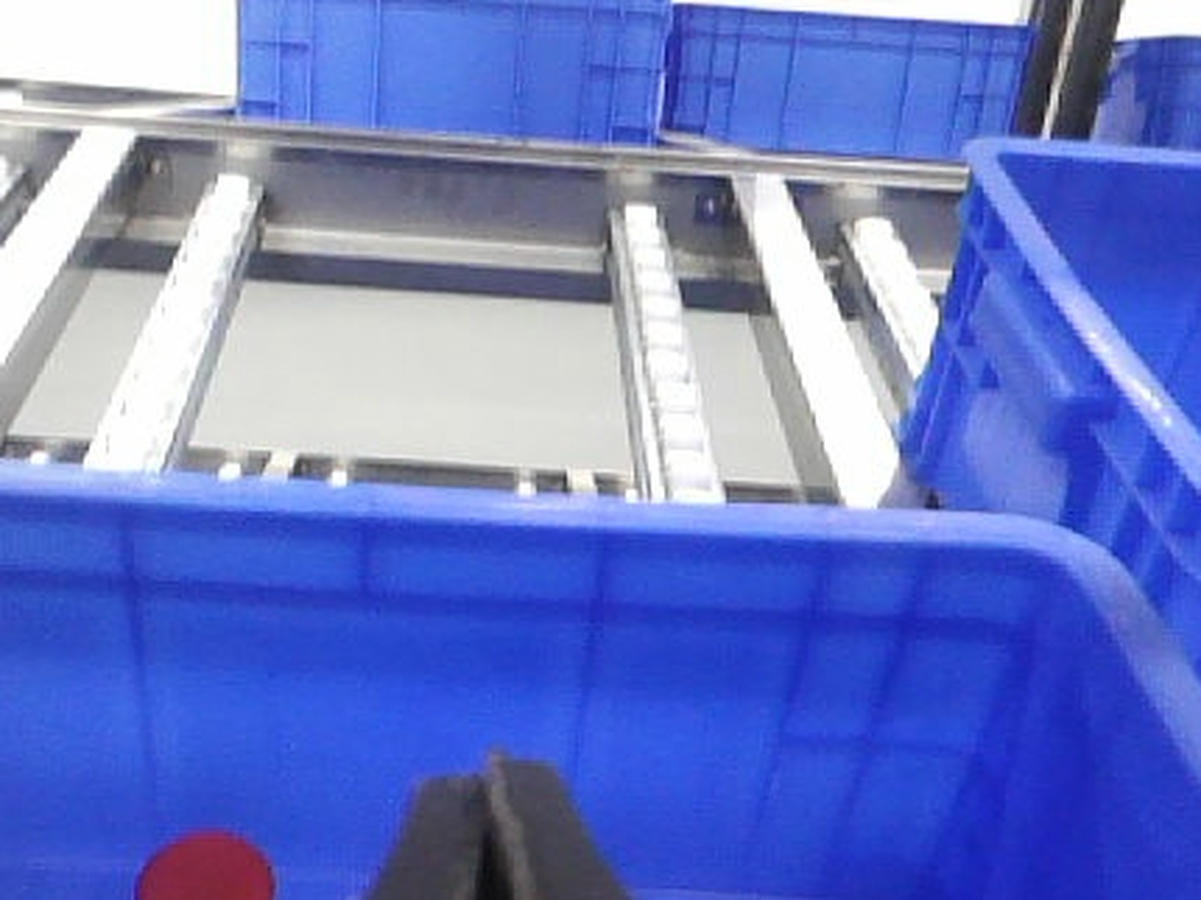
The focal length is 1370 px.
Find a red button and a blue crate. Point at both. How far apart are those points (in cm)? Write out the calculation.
Red button: pixel (205, 893), depth ≈ 38.6 cm
Blue crate: pixel (347, 40), depth ≈ 134.7 cm
Gap in the image plane ≈ 55.9 cm
Depth gap = 134.7 - 38.6 = 96.1 cm
Distance = √(gap in the image plane² + depth gap²) = √(55.9² + 96.1²) = 111.2 cm
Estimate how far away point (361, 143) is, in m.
1.031
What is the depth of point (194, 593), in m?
0.408
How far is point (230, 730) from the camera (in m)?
0.441
